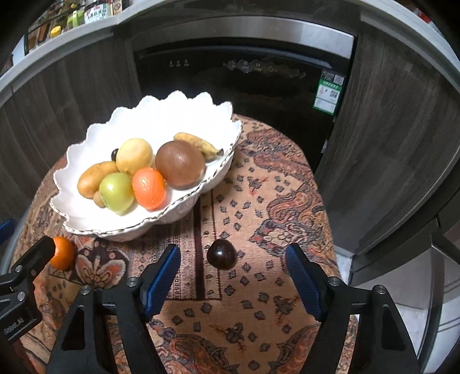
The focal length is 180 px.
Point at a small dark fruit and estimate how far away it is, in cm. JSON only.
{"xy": [221, 255], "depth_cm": 15.5}
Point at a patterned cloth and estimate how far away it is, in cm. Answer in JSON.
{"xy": [240, 320], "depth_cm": 13.3}
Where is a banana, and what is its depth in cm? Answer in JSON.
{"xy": [205, 147], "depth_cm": 21.7}
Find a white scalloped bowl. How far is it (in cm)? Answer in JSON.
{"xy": [155, 120], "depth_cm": 28.2}
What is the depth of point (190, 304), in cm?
14.3
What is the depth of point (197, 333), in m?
0.125
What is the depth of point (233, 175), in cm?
24.0
